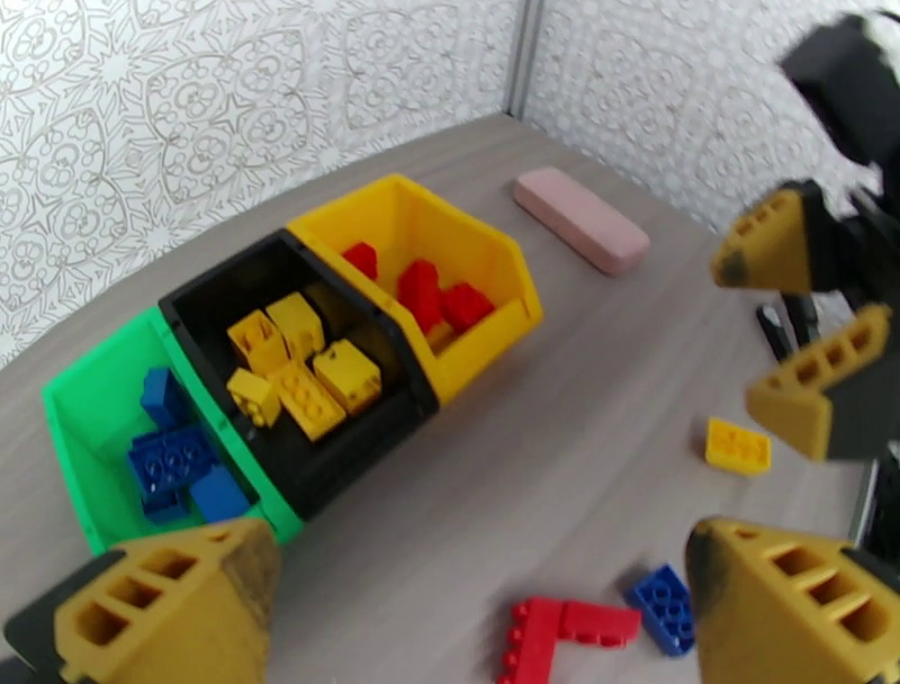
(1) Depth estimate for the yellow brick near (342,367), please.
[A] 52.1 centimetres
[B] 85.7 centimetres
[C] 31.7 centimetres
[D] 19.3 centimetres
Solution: [C]
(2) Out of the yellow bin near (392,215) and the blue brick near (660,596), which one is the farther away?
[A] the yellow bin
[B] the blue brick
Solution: [A]
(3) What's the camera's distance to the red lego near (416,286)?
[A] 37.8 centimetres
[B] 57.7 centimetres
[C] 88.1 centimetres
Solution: [A]
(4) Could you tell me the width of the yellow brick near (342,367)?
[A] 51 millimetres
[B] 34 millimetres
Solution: [B]
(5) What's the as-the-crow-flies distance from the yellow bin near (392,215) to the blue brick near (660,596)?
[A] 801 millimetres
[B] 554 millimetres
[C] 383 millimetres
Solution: [C]
